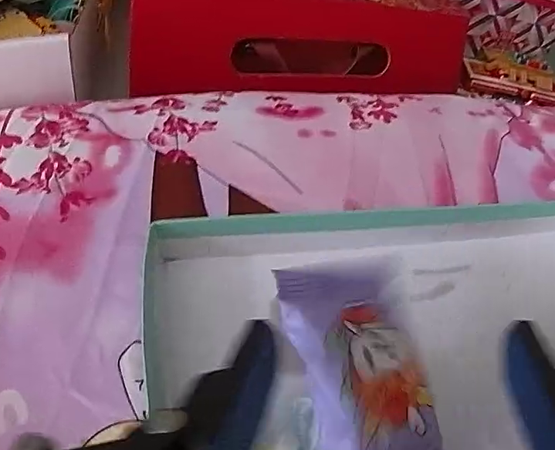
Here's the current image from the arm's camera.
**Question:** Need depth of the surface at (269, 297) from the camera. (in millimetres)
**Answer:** 242 mm

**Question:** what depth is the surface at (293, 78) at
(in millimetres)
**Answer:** 419 mm

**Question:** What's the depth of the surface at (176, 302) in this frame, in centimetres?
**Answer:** 24 cm

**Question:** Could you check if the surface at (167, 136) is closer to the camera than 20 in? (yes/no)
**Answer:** yes

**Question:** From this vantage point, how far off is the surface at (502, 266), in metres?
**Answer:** 0.27 m

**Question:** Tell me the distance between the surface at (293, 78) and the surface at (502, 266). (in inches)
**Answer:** 10 in

